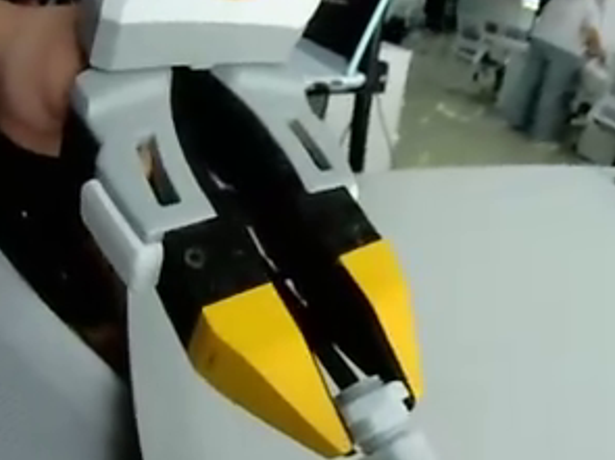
From where the camera stands, is the surface at <290, 290> or the surface at <280, 44> closer? -> The surface at <290, 290>
In this picture, how far from the camera is the surface at <238, 363>? -> About 4.0 in
how far away is the surface at <307, 196> from the camera in this shot -> About 5.4 in
What distance is there between the surface at <420, 221> and the surface at <307, 196>? -> About 17.5 in
Camera distance of the surface at <105, 194>? -> About 4.5 in
